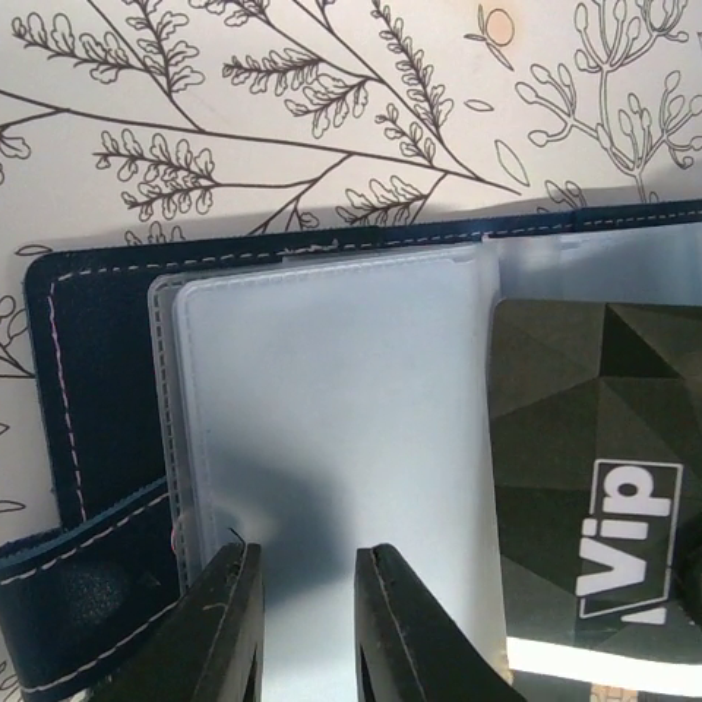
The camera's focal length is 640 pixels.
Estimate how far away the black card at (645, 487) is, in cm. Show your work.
Real size ~ 6.4 cm
Edges: (639, 657), (653, 306)
Size in the image = sqrt((653 - 639)**2 + (657 - 306)**2) = 351 px
Depth = focal length * real size / size in the image = 640 * 6.4 / 351 = 11.7 cm
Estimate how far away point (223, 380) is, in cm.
9.2
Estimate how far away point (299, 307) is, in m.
0.096
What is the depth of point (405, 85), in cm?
11.5
